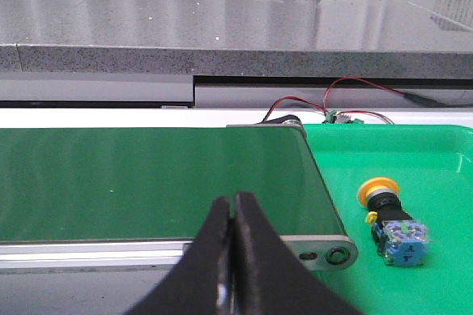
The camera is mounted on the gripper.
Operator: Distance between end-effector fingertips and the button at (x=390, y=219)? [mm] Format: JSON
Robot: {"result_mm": 261}
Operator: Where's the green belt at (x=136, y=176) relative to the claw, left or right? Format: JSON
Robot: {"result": "left"}
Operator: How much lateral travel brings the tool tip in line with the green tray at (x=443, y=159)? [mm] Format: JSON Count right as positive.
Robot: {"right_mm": 241}
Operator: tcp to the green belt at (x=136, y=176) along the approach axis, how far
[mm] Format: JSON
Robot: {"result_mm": 182}
